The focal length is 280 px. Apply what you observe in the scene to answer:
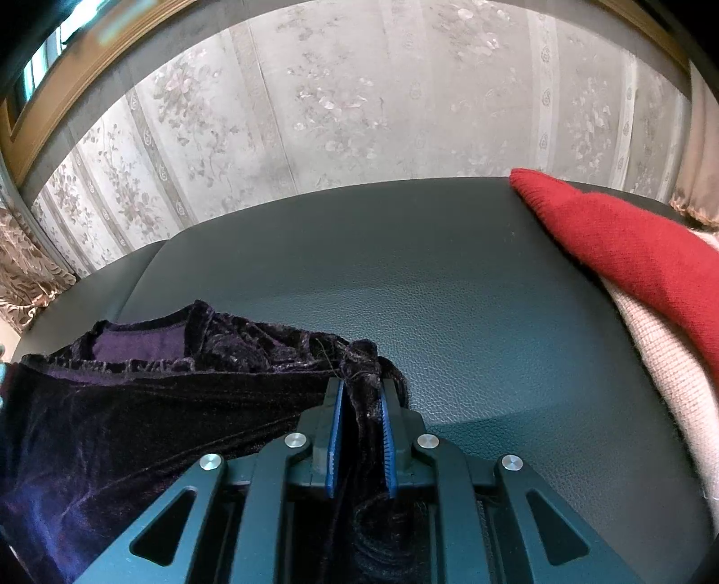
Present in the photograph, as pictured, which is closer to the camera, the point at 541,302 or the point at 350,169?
the point at 541,302

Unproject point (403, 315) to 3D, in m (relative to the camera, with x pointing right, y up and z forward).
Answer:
(0.026, -0.001, 0.166)

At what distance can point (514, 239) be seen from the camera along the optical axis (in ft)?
0.64

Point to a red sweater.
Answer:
(629, 251)

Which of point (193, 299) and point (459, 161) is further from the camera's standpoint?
point (459, 161)

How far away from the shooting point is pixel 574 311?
0.466 feet

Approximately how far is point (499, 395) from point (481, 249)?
0.12m

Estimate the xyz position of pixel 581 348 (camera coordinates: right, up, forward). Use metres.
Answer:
(0.131, -0.020, 0.126)

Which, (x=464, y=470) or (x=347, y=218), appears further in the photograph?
(x=347, y=218)

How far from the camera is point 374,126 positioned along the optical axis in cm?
28.3

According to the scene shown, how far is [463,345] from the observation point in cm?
14.5

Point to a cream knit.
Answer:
[665, 368]

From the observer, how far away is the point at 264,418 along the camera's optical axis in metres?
0.13

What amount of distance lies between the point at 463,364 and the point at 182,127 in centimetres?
41.3

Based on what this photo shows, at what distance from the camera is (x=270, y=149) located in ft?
0.97

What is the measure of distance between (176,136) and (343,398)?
0.39 meters

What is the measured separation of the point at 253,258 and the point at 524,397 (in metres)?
0.24

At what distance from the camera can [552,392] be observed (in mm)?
115

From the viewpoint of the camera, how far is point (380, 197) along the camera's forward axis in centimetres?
26.8
